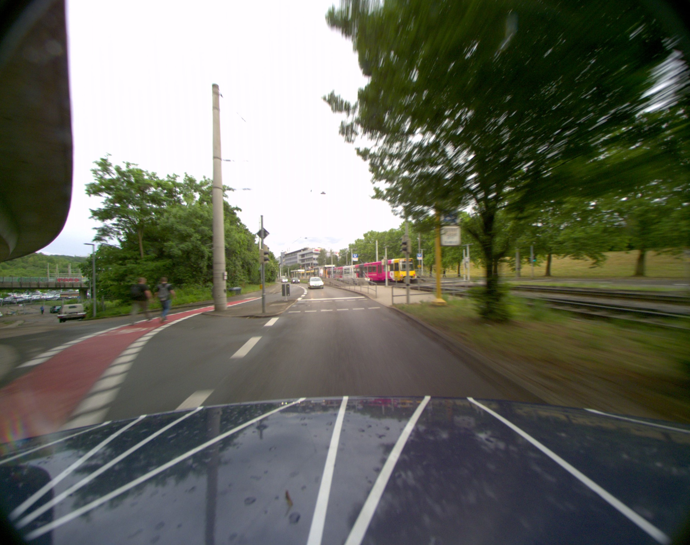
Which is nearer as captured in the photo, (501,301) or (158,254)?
(501,301)

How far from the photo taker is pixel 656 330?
5604 mm

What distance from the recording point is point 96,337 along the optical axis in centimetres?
794

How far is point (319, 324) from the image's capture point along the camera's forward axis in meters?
8.20

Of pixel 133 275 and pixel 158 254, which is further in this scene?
pixel 158 254

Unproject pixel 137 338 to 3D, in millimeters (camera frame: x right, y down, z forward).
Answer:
(-6426, 1948, 7463)

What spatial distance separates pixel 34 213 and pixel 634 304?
47.1 meters

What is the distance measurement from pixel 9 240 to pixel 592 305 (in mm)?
54624

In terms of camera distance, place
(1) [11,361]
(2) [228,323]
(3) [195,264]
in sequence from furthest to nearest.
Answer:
(3) [195,264], (2) [228,323], (1) [11,361]

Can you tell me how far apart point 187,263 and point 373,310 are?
698 inches

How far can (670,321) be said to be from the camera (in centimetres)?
646

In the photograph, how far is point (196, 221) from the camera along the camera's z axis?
22.0 metres

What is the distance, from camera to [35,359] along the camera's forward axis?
568 cm

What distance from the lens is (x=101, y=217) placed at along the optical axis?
1992cm

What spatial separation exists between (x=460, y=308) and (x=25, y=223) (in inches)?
1883

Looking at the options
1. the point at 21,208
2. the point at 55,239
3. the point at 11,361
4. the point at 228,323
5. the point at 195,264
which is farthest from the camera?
the point at 55,239

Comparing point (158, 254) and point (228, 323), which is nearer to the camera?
point (228, 323)

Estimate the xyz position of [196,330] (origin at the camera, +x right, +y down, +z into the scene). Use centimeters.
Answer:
(-513, 188, 830)

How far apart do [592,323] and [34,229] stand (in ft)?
188

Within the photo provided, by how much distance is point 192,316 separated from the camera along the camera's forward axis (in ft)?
40.4

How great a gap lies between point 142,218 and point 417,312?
24234 millimetres

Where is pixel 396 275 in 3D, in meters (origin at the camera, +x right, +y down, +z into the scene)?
(7.01, -0.04, 34.03)

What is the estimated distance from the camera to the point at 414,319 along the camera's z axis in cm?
769
